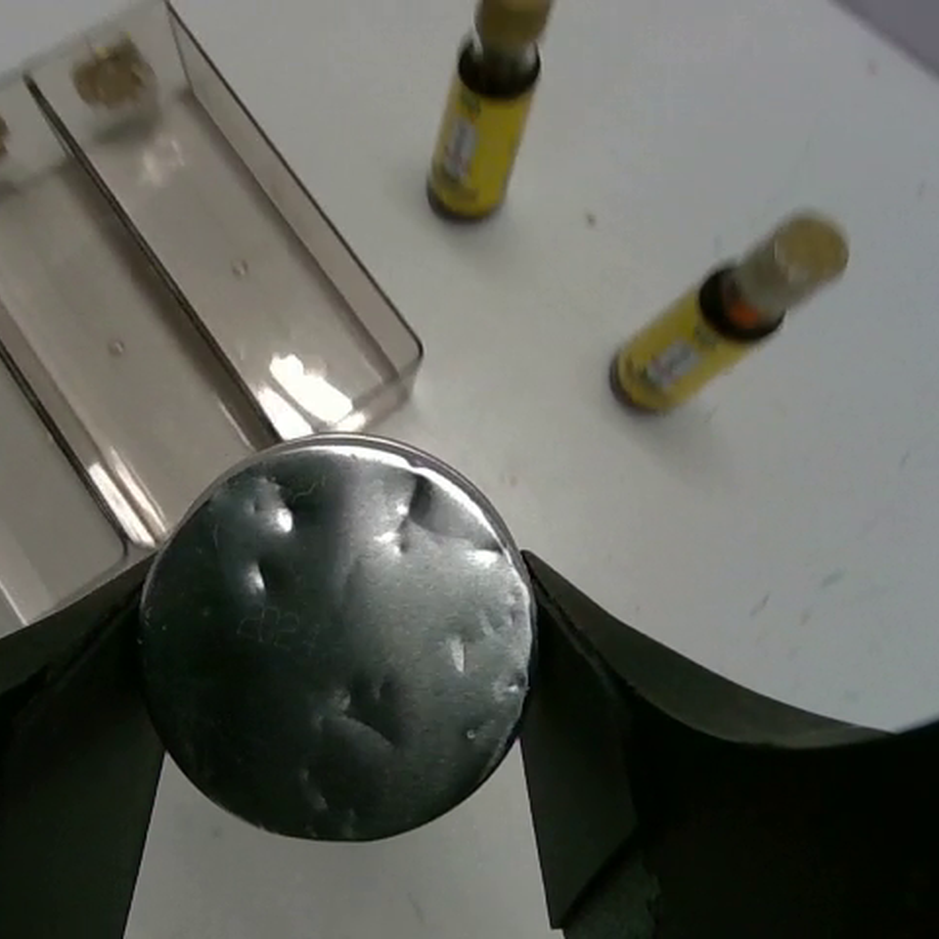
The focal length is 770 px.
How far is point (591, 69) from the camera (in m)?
0.45
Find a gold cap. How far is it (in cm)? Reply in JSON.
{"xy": [804, 255], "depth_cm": 26.9}
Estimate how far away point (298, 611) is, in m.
0.11
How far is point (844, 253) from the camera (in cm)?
27.0
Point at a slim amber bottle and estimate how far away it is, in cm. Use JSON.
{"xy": [501, 67], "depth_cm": 31.4}
